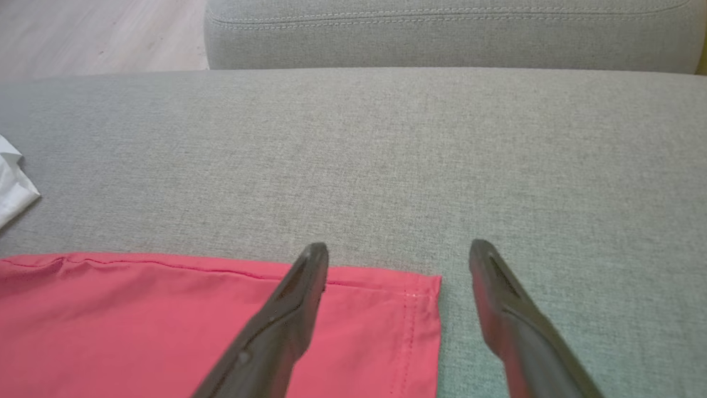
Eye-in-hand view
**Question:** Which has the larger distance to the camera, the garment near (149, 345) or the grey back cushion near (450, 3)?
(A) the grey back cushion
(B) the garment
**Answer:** A

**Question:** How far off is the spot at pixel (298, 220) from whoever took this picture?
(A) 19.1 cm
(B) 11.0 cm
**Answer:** A

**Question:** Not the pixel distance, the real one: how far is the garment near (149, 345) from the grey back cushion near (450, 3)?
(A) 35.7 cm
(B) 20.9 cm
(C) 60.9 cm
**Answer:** A

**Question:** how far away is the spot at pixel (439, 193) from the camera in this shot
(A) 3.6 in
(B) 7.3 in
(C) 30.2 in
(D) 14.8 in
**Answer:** B

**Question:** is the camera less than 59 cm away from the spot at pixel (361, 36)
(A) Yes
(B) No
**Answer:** A

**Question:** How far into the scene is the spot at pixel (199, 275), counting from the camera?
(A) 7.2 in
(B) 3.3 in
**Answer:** A

